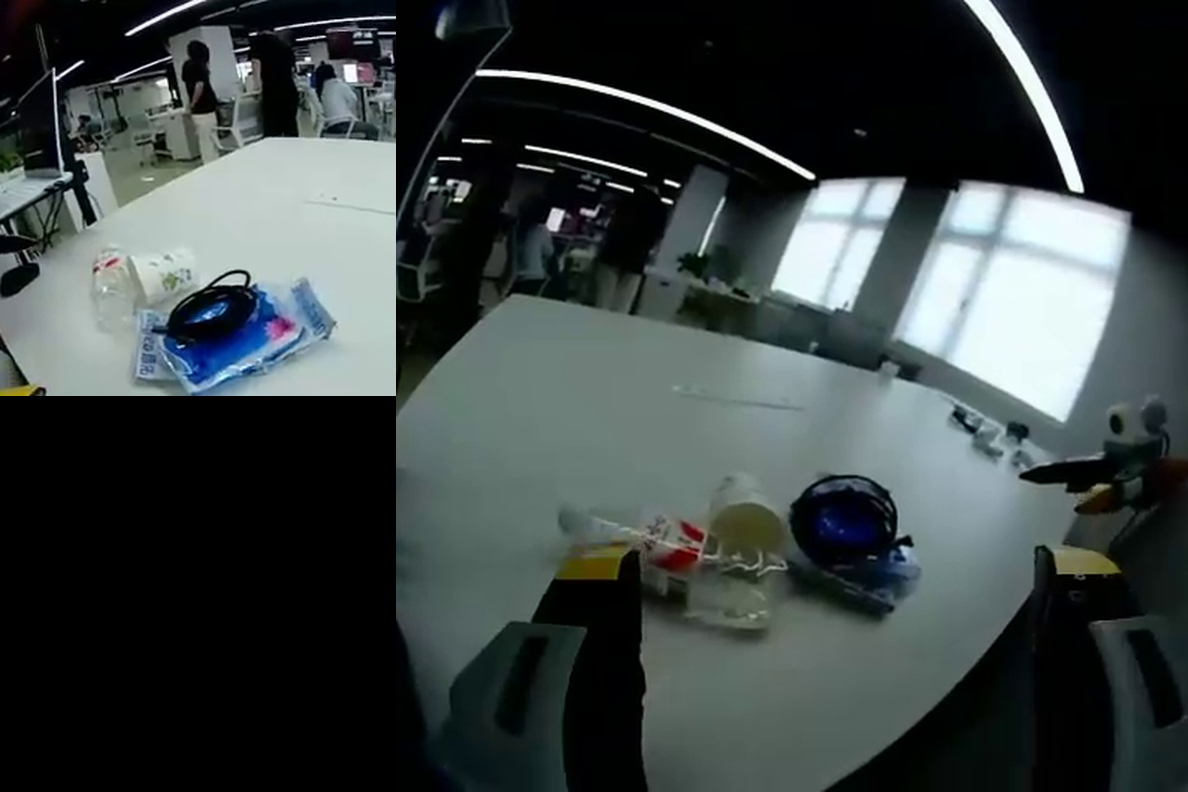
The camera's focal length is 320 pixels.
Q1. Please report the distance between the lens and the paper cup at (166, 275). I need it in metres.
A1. about 0.38 m

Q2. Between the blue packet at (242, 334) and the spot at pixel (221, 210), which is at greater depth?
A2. the spot at pixel (221, 210)

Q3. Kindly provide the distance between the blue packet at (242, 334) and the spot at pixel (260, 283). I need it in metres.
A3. about 0.12 m

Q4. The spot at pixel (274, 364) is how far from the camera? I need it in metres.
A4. about 0.26 m

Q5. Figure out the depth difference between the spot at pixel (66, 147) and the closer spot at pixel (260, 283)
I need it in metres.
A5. about 0.39 m

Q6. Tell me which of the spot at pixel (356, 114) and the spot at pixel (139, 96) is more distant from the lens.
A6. the spot at pixel (139, 96)

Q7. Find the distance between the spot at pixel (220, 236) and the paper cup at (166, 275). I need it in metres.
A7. about 0.19 m

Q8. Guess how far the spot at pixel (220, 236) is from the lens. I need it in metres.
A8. about 0.55 m

